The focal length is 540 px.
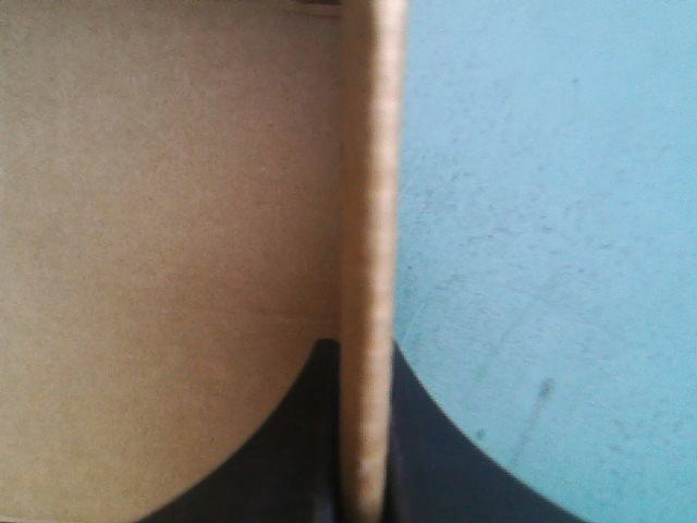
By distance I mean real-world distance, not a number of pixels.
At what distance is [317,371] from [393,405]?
0.060 feet

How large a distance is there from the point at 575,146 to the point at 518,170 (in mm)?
29

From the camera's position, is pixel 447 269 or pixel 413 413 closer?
pixel 413 413

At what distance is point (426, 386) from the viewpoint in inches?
10.16

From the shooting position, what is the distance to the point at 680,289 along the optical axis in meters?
0.26

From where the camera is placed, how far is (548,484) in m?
0.26

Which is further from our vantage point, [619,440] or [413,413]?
[619,440]

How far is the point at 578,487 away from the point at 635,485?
28 mm

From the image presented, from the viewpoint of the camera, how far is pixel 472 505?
0.205ft

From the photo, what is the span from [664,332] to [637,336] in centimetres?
1.3

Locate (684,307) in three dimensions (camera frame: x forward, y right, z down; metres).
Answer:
(0.261, 0.162, 0.034)

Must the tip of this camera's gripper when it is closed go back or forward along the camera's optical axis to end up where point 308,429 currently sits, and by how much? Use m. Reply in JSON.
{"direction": "back", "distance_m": 0.041}

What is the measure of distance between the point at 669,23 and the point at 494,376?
0.603 feet

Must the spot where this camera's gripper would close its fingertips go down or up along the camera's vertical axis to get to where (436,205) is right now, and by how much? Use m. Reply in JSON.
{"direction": "up", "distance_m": 0.047}

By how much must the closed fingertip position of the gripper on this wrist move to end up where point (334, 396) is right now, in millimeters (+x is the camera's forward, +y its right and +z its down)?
(-29, -4, -5)

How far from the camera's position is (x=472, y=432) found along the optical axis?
260 millimetres

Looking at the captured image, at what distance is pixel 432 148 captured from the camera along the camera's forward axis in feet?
0.83

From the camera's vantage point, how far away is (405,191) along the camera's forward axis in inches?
9.97

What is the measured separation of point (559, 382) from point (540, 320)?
32mm

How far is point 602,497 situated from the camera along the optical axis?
26.4 centimetres

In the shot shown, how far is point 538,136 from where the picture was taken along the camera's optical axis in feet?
0.83

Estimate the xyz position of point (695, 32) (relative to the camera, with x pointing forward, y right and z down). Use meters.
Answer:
(0.252, 0.162, -0.095)

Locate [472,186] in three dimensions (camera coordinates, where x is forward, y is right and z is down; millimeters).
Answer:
(254, 59, -23)

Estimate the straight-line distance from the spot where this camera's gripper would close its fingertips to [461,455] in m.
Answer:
0.05

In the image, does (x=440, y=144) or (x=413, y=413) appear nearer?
(x=413, y=413)
